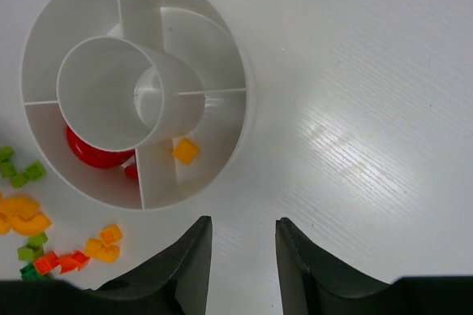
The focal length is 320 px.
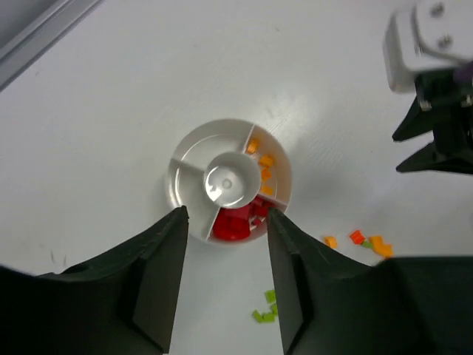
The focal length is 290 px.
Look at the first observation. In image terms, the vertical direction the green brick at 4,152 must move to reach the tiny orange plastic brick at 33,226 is down.
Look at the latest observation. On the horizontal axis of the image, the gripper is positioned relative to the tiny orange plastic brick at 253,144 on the left.
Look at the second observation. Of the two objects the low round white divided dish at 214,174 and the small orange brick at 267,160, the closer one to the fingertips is the low round white divided dish.
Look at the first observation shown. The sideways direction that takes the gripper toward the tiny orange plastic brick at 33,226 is left.
